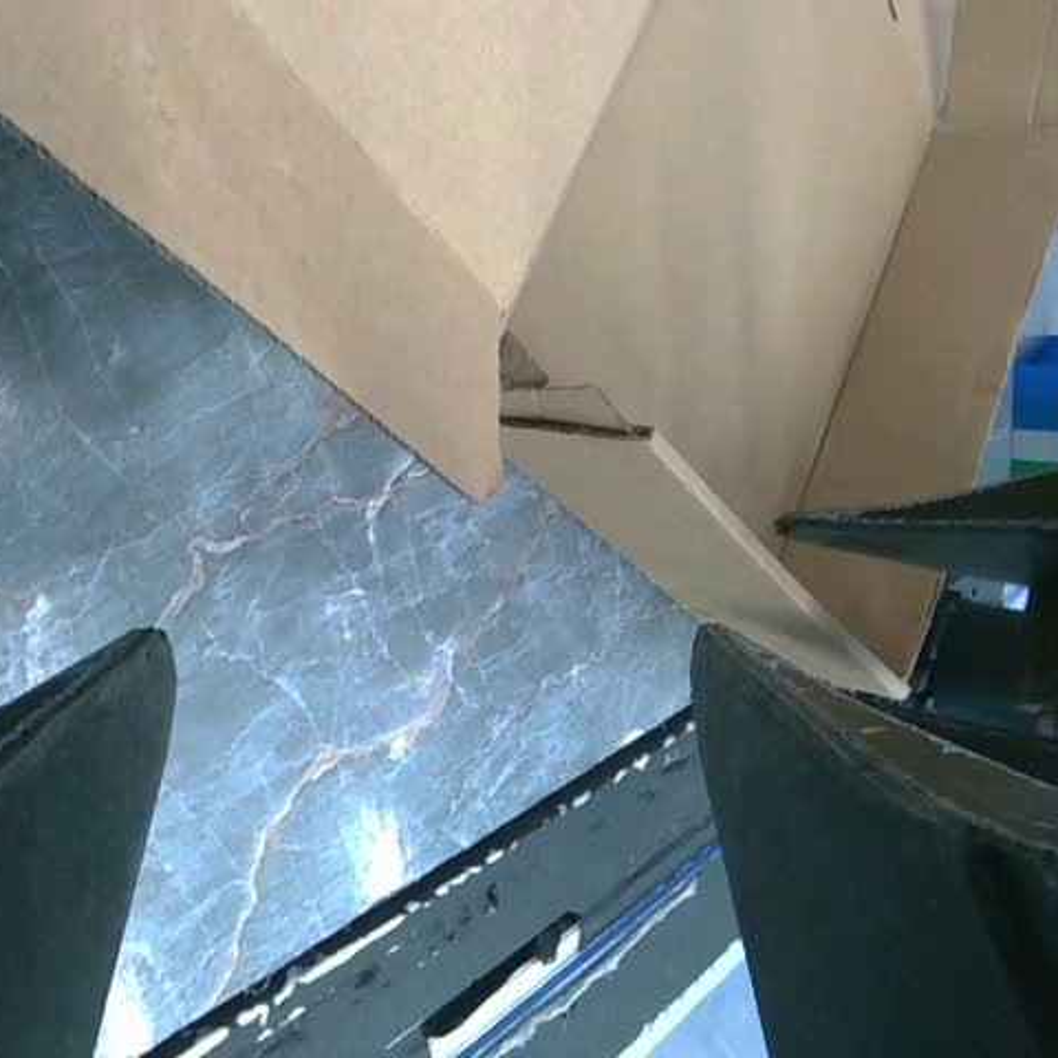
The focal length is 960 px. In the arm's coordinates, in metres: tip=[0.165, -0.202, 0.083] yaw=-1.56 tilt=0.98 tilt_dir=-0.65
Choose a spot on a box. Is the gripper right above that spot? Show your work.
Box: pixel (635, 232)
Where the gripper would land: (191, 578)
Gap right in the picture ≈ 0.149 m
Gap up in the picture ≈ 0.084 m
Picture right, in the arm's axes = (cos(yaw), sin(yaw)) = (cos(-1.56), sin(-1.56)) = (0.011, -1.000)
Picture up, in the arm's axes = (-sin(yaw), cos(yaw)) = (1.000, 0.011)
Move = gap right * picture right + gap up * picture up = 0.149 * (0.011, -1.000) + 0.084 * (1.000, 0.011) = (0.086, -0.148) m
Goal = tip + move = (0.165, -0.202) + (0.086, -0.148) = (0.251, -0.350) m
Distance to move = sqrt(0.086^2 + (-0.148)^2) = 0.171 m
Lined up (within 0.02 m)? 0.171 >= 0.02, so no
